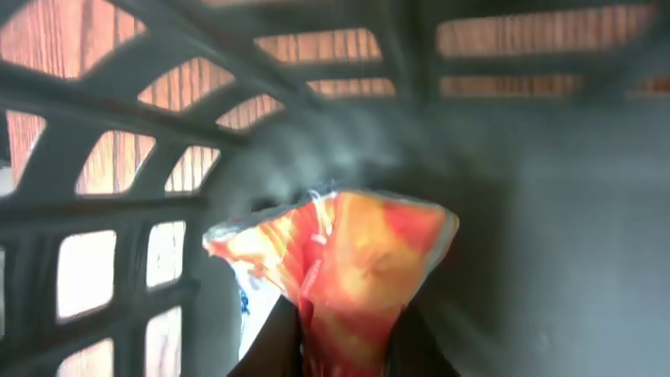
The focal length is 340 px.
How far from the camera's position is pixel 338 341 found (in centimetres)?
7.1

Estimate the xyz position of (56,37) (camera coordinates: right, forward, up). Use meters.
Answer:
(-0.160, 0.192, 0.087)

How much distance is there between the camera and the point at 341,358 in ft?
0.23

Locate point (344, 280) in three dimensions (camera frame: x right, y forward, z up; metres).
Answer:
(0.002, 0.075, -0.020)

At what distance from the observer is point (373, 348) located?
66 mm

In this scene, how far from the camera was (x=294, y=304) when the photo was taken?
79 millimetres

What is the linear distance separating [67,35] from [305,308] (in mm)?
216

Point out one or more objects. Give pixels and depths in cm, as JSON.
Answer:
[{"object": "orange-red packet", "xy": [345, 251], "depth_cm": 7.7}]

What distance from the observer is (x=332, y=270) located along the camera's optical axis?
76 mm

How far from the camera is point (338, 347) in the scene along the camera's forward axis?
70 millimetres

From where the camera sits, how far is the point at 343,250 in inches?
3.03

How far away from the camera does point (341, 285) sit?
7.4cm
